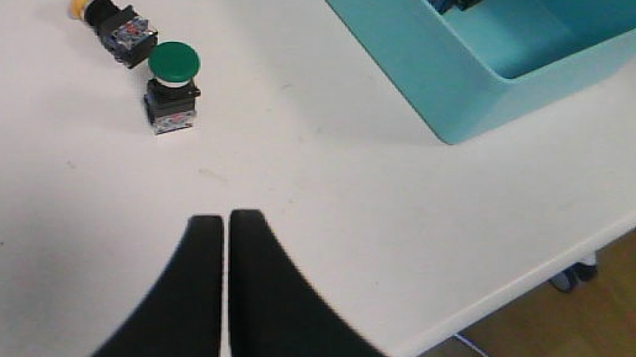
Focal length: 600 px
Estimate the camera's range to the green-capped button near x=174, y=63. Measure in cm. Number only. 44.1
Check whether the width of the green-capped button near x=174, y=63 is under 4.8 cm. Yes
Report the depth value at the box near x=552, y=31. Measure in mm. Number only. 626
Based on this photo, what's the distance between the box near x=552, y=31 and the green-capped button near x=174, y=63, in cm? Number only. 41.5
